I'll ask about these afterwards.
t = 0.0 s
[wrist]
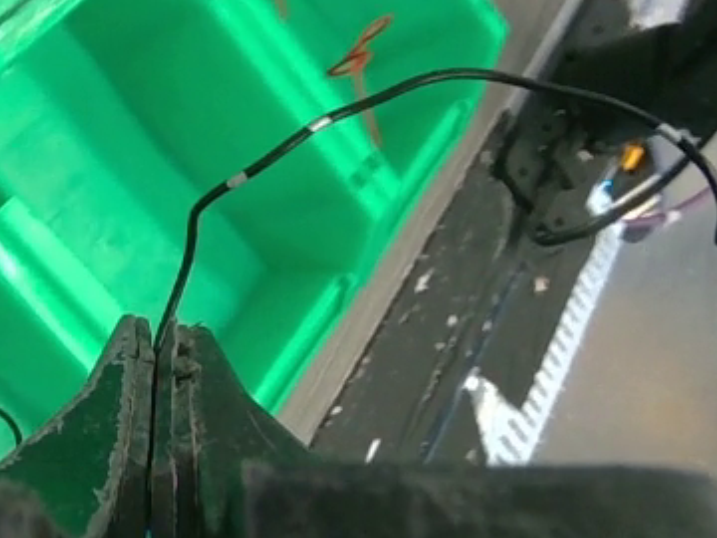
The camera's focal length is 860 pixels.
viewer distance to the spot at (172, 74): 12.6 inches
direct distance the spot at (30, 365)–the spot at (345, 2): 9.6 inches
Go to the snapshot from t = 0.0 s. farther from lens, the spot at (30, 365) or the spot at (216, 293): the spot at (216, 293)
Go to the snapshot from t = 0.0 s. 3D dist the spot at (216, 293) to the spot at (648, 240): 14.2 inches
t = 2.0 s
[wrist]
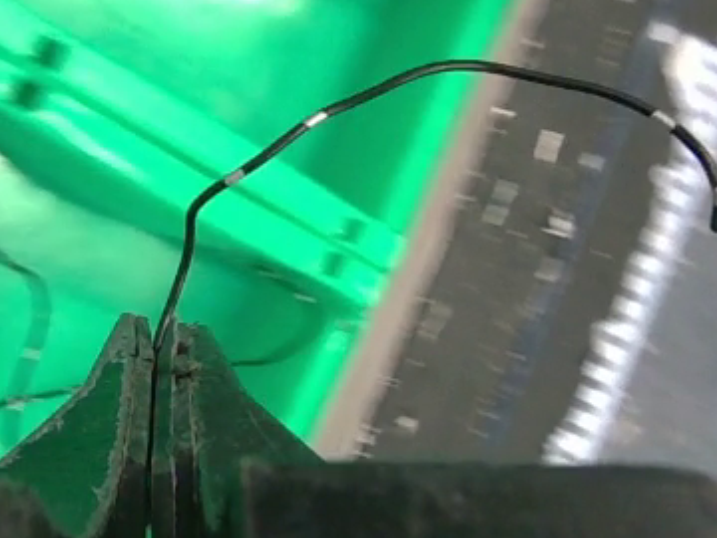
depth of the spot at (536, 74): 14.0 inches
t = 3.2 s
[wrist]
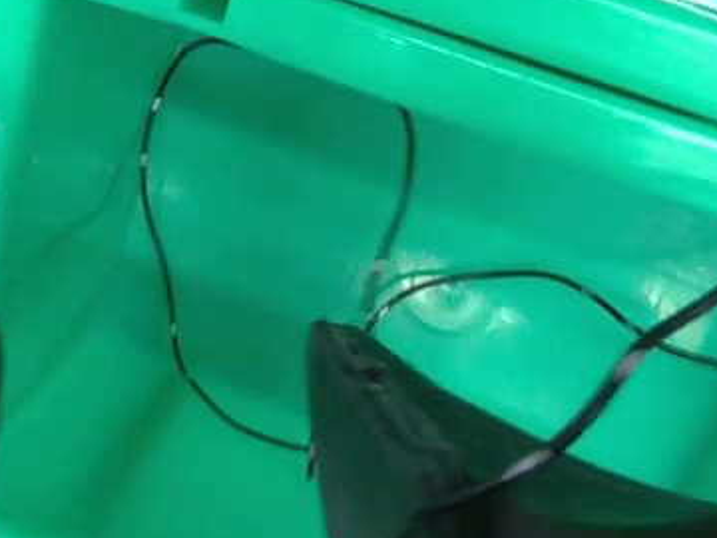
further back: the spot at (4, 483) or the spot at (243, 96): the spot at (243, 96)
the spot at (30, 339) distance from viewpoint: 6.8 inches
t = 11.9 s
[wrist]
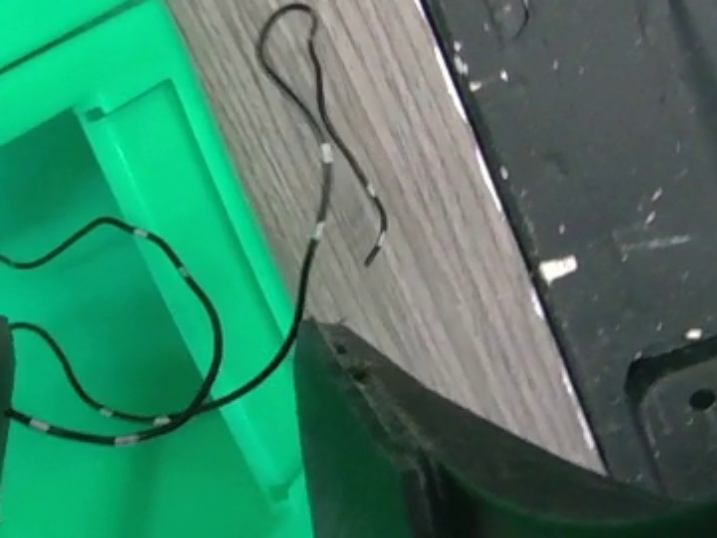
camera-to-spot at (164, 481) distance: 8.5 inches
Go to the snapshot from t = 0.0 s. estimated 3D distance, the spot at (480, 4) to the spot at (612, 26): 9.6 inches
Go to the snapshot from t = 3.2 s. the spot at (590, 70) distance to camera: 4.5 inches
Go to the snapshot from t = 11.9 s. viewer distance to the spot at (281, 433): 7.5 inches
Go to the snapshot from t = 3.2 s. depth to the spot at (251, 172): 8.1 inches
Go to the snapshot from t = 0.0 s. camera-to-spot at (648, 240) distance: 24.6 inches
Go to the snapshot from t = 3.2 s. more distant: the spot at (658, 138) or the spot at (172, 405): the spot at (172, 405)
